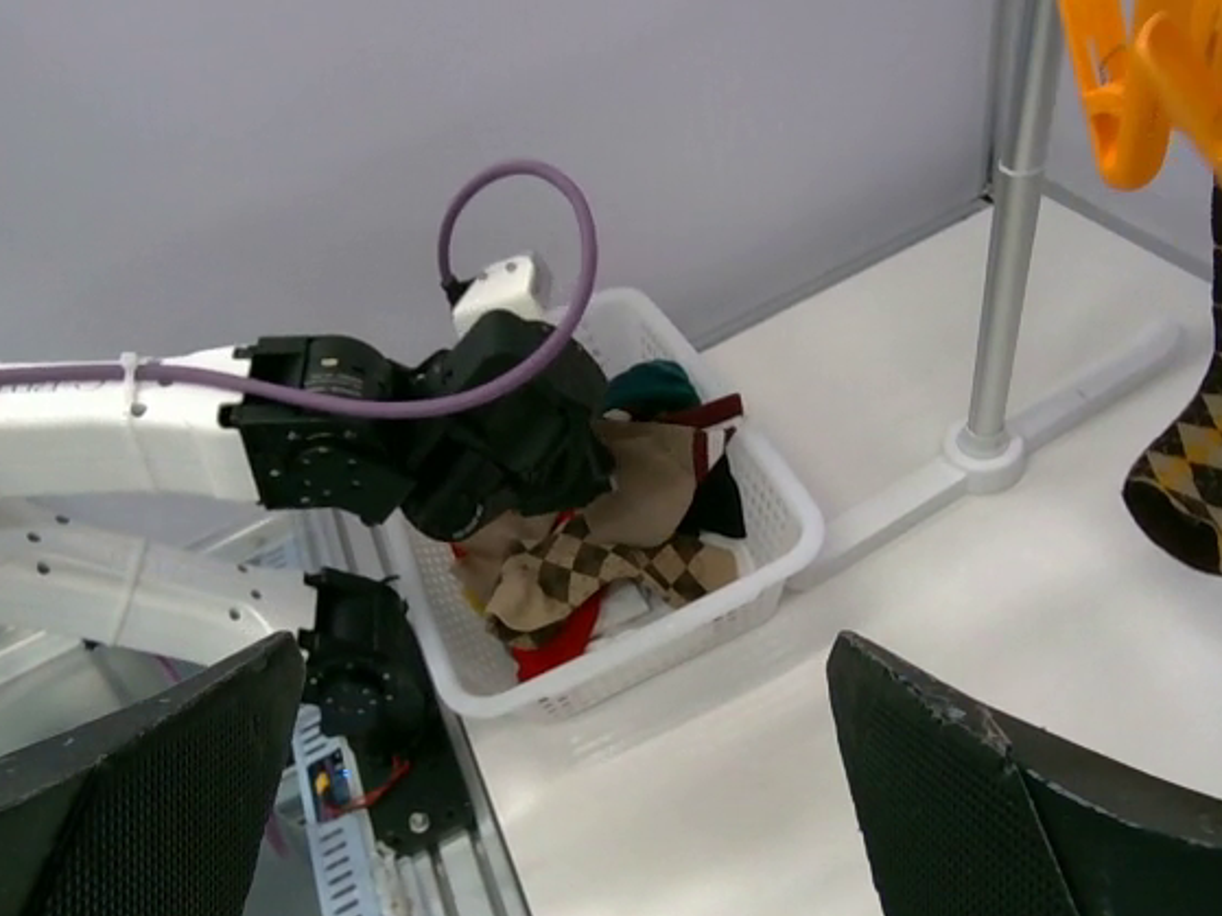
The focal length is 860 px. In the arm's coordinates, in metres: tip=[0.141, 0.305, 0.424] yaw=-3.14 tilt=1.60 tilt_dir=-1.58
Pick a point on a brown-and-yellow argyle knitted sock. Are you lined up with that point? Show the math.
Brown-and-yellow argyle knitted sock: at (1203, 490)
Going straight down, the gripper lands: below the picture
Gap right in the picture: about 0.270 m
Gap up in the picture: about 0.224 m
Picture right, in the arm's axes = (cos(yaw), sin(yaw)) = (cos(-3.14), sin(-3.14)) = (-1.000, -0.002)
Picture up, in the arm's axes = (-sin(yaw), cos(yaw)) = (0.002, -1.000)
Move = gap right * picture right + gap up * picture up = 0.270 * (-1.000, -0.002) + 0.224 * (0.002, -1.000) = (-0.270, -0.225) m
New position = tip + move = (0.141, 0.305) + (-0.270, -0.225) = (-0.129, 0.080) m
Distance to move = sqrt((-0.270)^2 + (-0.225)^2) = 0.351 m
Lined up (within 0.02 m)? 0.351 >= 0.02, so no
